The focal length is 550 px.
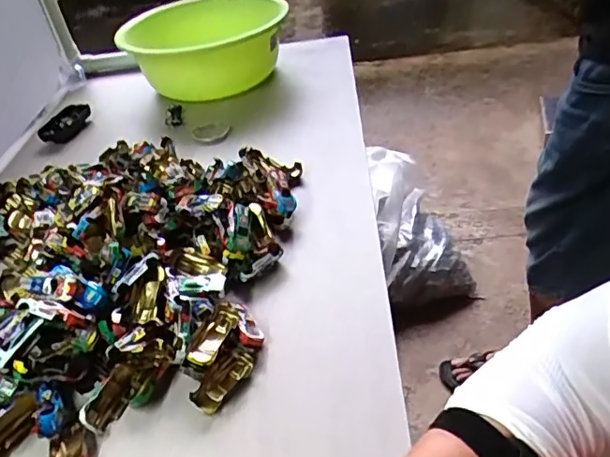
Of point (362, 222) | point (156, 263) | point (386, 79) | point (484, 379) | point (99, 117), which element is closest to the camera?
point (484, 379)

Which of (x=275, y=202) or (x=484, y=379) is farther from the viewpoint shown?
(x=275, y=202)

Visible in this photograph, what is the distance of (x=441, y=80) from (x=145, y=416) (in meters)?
2.27

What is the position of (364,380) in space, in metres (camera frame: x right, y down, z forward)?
(0.054, 0.139, 0.497)

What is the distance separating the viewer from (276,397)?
0.48 metres

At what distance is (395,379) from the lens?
0.49 m

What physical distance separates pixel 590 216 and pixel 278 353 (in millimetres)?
711

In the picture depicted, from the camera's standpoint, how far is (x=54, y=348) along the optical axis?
1.613ft

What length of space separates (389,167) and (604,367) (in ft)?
3.84

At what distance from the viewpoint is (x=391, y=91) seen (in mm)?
2216

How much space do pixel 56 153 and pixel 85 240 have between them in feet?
1.19

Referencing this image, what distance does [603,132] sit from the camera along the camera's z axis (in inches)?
34.25

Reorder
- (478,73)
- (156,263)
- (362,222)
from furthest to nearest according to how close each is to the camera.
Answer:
(478,73), (362,222), (156,263)

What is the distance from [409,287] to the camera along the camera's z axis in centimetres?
143.2

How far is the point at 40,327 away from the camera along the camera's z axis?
498 mm

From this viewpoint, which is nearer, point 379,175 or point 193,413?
point 193,413

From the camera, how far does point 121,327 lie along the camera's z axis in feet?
1.67

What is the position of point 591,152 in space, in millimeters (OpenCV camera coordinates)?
(481, -128, 917)

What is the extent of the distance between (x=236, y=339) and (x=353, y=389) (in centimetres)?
11.7

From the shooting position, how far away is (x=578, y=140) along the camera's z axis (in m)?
0.90

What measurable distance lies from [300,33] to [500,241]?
5.287 ft

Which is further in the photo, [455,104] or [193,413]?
[455,104]

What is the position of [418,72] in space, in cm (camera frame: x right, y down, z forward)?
(51.3, -70.7, 247.4)
